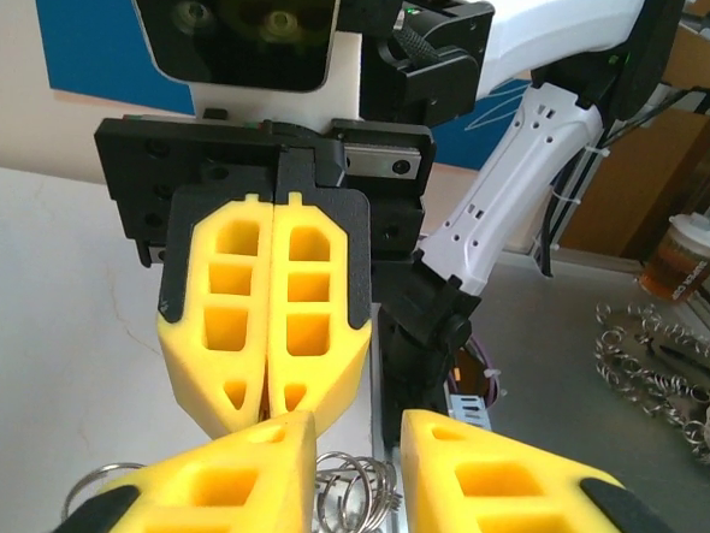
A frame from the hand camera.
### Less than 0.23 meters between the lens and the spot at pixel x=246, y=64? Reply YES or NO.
YES.

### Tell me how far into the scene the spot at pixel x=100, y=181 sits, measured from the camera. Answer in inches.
Approx. 29.8 inches.

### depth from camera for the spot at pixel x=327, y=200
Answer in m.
Approx. 0.126 meters.

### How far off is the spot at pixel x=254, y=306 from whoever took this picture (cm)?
Approx. 11.1 centimeters.

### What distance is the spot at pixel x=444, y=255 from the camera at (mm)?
Approx. 441 millimeters.

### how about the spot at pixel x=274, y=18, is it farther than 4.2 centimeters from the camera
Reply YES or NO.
YES.

